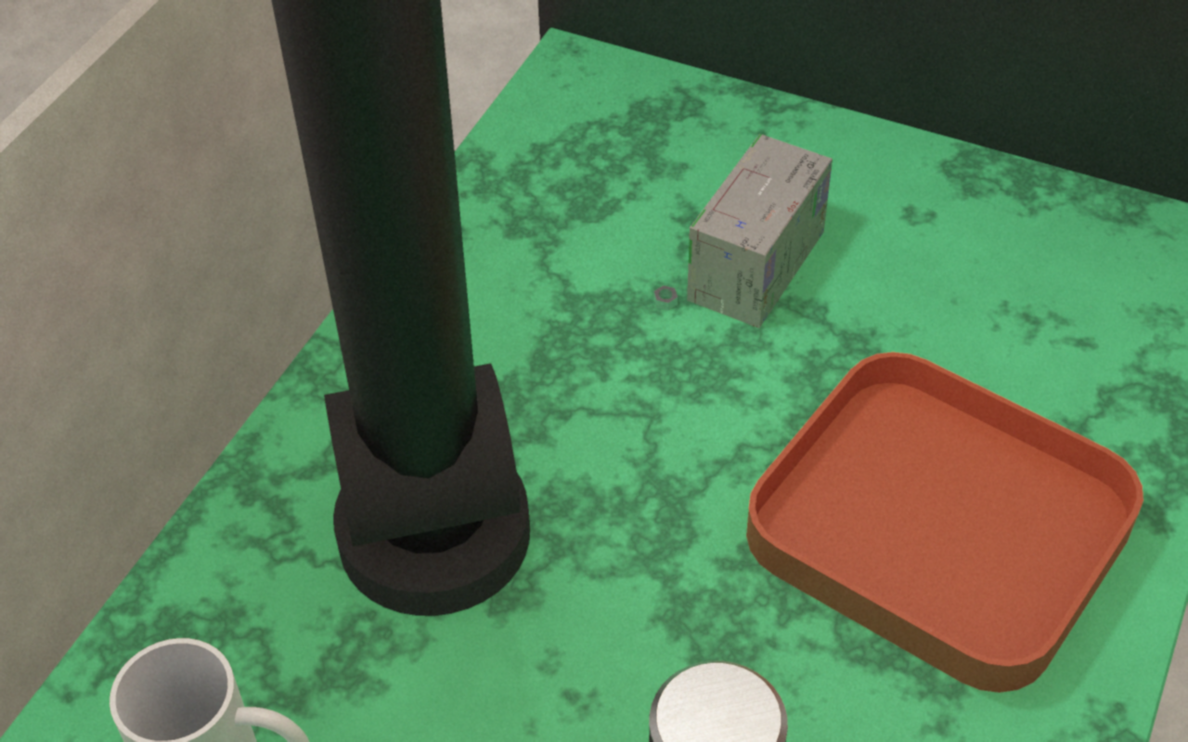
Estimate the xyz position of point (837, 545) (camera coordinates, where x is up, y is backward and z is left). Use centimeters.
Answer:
(-11.4, -108.8, -15.9)

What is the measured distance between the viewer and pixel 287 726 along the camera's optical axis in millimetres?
915

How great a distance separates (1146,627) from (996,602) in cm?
9.4

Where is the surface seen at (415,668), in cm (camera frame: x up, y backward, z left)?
(-18.5, -103.7, 11.1)

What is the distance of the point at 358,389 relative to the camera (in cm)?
93.0

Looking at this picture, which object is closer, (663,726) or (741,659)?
(663,726)

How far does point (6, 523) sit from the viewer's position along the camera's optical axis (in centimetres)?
131.7

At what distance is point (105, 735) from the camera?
1.010 m

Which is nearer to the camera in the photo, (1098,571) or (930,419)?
(1098,571)

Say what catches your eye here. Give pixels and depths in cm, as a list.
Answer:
- box [758, 230]: 117.8 cm
- tray [945, 518]: 110.1 cm

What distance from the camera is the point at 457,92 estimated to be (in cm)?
269.6

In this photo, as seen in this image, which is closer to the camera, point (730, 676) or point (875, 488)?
point (730, 676)

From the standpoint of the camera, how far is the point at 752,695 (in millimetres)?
895

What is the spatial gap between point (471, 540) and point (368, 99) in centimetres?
39.7

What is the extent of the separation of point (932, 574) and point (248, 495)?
0.458m

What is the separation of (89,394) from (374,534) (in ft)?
1.528

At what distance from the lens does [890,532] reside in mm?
1094

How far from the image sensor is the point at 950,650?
1008mm
